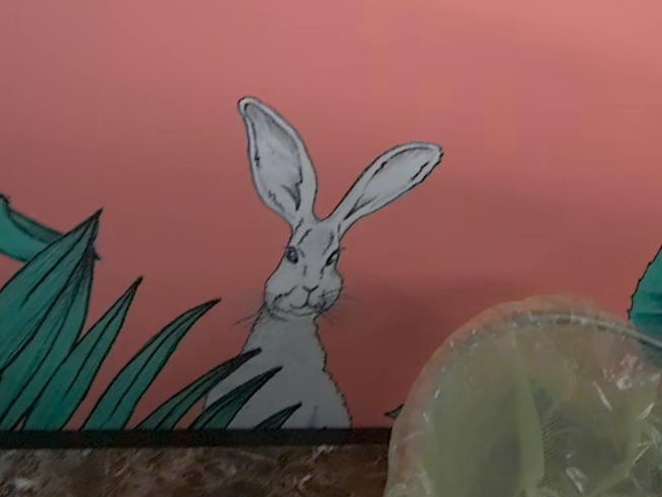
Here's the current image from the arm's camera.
Prompt: Does pixel <123, 120> or pixel <403, 218> sit farther from the camera?
Response: pixel <403, 218>

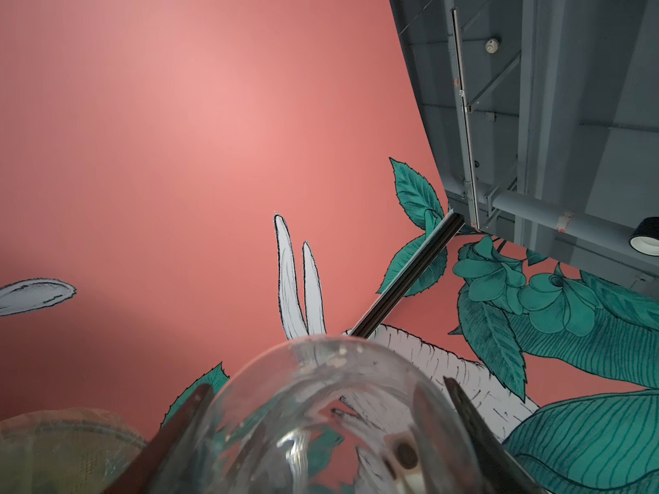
Prompt: Does pixel <51, 437> or pixel <455, 327> sit farther from the camera?
Response: pixel <455, 327>

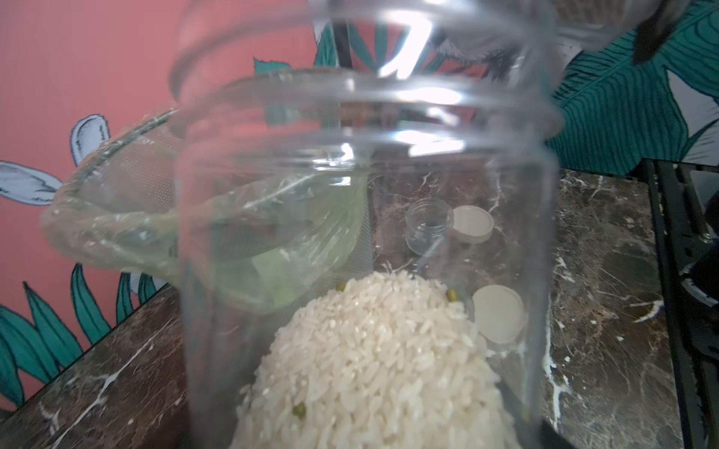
Prompt: Does pixel <581, 165> or pixel <119, 36> sit farther from the camera?
Response: pixel <581, 165>

